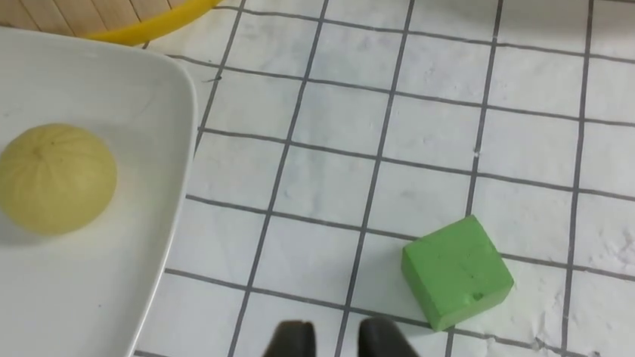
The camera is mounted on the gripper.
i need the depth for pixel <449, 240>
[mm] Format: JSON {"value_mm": 292}
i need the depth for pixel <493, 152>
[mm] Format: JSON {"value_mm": 349}
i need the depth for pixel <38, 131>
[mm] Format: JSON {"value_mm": 325}
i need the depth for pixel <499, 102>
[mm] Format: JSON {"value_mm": 362}
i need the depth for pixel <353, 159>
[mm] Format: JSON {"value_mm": 353}
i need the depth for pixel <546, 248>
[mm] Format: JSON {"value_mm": 324}
